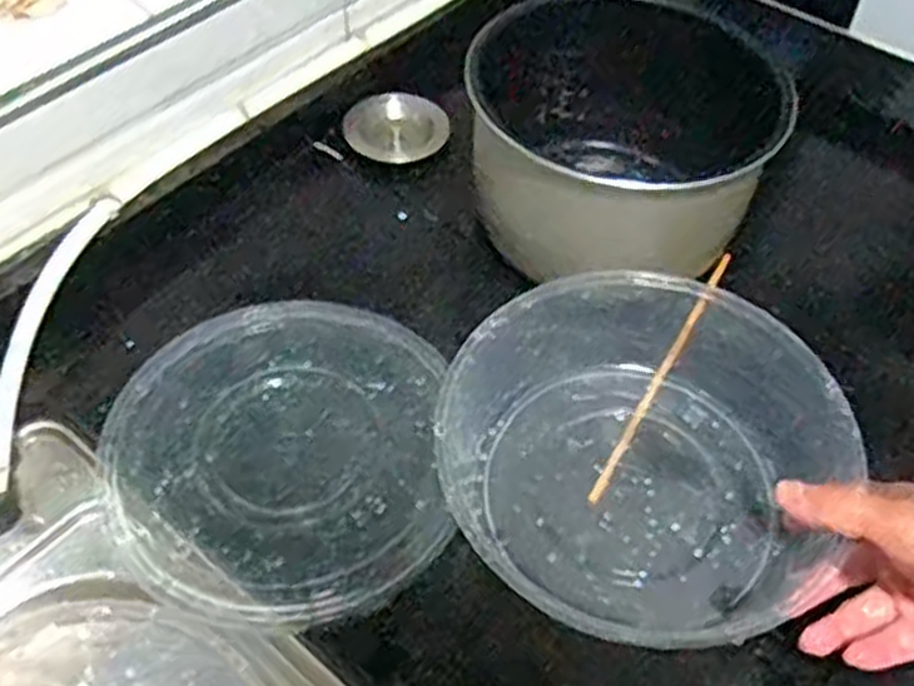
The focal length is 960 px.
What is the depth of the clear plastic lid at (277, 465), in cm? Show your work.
Edges: (101, 465), (436, 465)
True span ≈ 21.0 cm
Span in pixels = 436 - 101 = 335 px
Depth = focal length · true span / span in pixels = 960 · 21.0 / 335 = 60.2 cm
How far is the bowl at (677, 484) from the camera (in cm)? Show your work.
Edges: (435, 453), (866, 453)
True span ≈ 25.0 cm
Span in pixels = 866 - 435 = 431 px
Depth = focal length · true span / span in pixels = 960 · 25.0 / 431 = 55.7 cm
